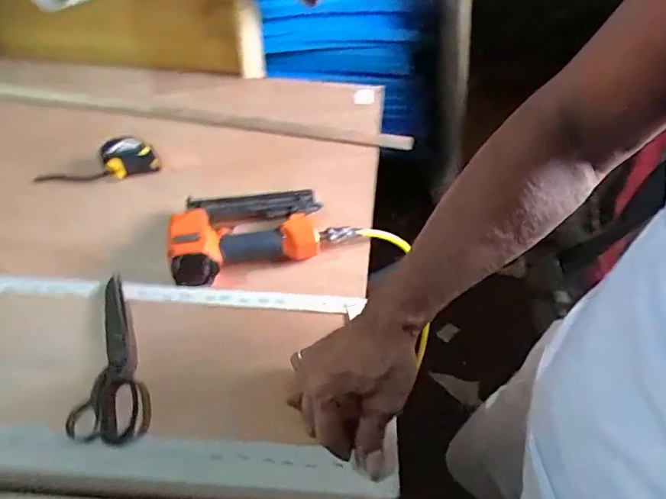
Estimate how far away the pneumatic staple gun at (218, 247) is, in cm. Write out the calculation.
Edges: (167, 243), (354, 230)
Real size ~ 26.4 cm
Size in pixels = sqrt((354 - 167)**2 + (243 - 230)**2) = 187 px
Focal length ~ 470 px
Depth = focal length * real size / size in pixels = 470 * 26.4 / 187 = 66.4 cm
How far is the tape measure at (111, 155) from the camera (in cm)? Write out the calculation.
Edges: (33, 180), (157, 154)
Real size ~ 20.7 cm
Size in pixels = sqrt((157 - 33)**2 + (180 - 154)**2) = 127 px
Depth = focal length * real size / size in pixels = 470 * 20.7 / 127 = 76.6 cm
